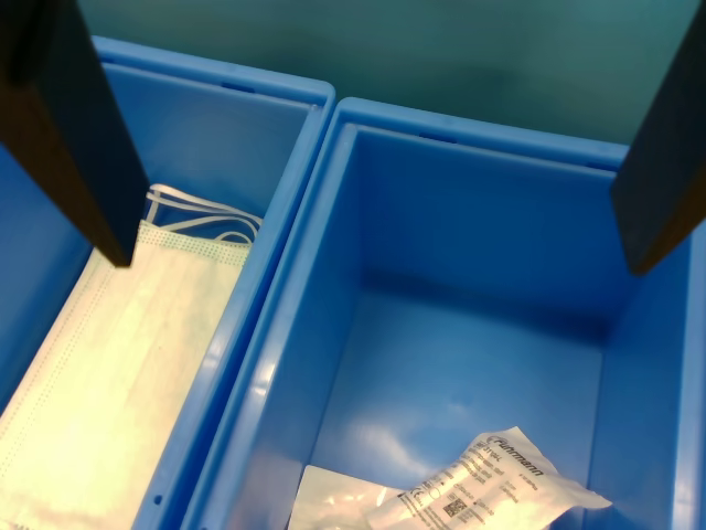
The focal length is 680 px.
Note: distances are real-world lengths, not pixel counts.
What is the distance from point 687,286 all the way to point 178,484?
0.185 meters

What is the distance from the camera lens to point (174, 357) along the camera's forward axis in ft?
1.180

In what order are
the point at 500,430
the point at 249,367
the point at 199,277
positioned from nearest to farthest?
the point at 249,367
the point at 500,430
the point at 199,277

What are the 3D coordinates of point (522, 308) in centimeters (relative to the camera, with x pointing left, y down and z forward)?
(-9.1, 2.5, 37.3)

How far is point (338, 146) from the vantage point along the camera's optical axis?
0.924 feet

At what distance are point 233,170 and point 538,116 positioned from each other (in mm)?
169

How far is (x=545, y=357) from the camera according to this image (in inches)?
14.10

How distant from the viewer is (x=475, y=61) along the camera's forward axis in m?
0.358

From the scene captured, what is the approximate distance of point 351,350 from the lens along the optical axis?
364mm

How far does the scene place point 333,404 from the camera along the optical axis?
34.7 centimetres

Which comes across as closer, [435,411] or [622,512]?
[622,512]

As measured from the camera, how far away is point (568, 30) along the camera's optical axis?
0.329 metres

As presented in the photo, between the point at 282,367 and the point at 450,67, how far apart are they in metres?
0.204

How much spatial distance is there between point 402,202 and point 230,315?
0.114m

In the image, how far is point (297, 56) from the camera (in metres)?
0.393

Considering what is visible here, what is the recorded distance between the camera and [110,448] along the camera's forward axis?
13.17 inches

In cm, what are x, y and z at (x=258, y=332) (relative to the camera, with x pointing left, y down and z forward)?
(3.4, 2.4, 23.6)

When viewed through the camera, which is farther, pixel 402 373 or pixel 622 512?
pixel 402 373

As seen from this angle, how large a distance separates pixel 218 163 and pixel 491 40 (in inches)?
5.96

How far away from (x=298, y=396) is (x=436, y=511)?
0.081m

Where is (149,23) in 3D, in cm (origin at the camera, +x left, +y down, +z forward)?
(12.1, -14.1, 40.4)

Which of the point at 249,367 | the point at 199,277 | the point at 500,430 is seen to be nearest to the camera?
the point at 249,367
